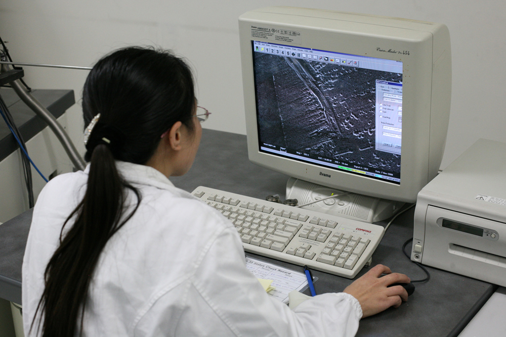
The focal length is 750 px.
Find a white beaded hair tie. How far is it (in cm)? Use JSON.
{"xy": [90, 128], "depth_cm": 128.7}
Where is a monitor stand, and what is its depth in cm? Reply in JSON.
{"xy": [341, 202], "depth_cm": 180.2}
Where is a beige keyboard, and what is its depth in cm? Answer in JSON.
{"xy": [297, 233], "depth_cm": 167.1}
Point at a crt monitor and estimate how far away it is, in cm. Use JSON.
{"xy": [345, 101], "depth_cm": 169.0}
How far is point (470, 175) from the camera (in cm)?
163.3
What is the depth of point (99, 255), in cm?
125.8
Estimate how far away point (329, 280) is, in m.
1.565
